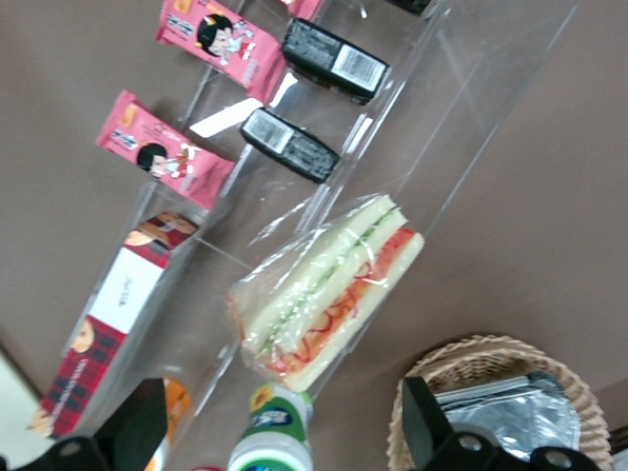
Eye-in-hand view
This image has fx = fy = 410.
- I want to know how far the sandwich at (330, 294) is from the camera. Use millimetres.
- 235 mm
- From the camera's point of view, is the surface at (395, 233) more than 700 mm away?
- no
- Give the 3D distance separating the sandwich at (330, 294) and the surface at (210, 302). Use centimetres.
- 27.5 cm
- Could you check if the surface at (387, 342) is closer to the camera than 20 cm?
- no
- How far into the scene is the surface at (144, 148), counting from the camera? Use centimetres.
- 37.4 cm
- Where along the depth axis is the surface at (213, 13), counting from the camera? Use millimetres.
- 347 mm
